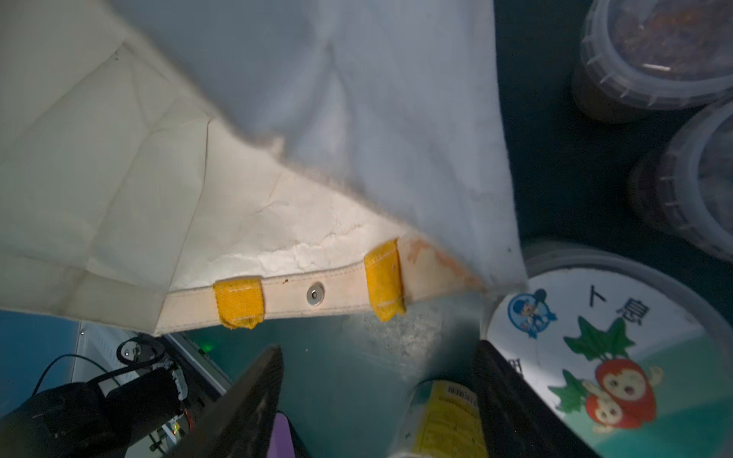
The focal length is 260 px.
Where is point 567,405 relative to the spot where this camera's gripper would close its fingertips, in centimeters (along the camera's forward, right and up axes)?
(1.0, 7.7, -1.9)

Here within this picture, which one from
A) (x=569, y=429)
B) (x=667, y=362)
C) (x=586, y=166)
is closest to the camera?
(x=569, y=429)

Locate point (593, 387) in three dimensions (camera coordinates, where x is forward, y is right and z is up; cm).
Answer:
(10.0, 8.9, -6.1)

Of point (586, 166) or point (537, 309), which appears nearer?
point (537, 309)

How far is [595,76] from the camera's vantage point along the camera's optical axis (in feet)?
0.408

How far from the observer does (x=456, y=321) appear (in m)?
0.204

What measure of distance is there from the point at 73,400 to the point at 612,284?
424 mm

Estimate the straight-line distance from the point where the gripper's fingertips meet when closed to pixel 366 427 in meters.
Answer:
0.191

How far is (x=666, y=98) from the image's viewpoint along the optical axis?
0.359 feet

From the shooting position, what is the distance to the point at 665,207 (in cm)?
11.5

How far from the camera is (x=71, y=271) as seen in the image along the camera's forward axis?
7.09 inches

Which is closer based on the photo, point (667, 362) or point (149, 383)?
point (667, 362)

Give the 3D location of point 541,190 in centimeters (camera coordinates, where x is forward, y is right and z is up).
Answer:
(17.8, 12.3, 1.9)

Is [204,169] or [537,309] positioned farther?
[204,169]

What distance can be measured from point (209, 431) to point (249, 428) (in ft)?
0.068

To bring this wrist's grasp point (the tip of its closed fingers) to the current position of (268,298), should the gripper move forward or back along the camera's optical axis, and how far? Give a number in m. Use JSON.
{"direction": "forward", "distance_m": 0.121}

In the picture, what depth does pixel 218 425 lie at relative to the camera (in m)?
0.062

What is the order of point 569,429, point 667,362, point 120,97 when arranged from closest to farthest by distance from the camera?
point 569,429
point 667,362
point 120,97

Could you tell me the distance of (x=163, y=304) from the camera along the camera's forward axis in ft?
0.708

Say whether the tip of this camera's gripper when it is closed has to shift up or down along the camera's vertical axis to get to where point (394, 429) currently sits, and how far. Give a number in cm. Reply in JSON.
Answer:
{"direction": "down", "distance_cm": 12.1}

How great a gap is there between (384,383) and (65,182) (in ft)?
0.929

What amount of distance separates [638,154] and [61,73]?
38.7cm

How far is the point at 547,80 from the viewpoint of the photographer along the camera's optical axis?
0.579ft

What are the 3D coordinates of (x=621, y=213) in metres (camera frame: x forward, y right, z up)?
(0.161, 0.161, 0.004)

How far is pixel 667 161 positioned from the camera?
0.367 feet

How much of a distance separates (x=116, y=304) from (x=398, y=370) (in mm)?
227

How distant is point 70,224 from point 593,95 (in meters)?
0.344
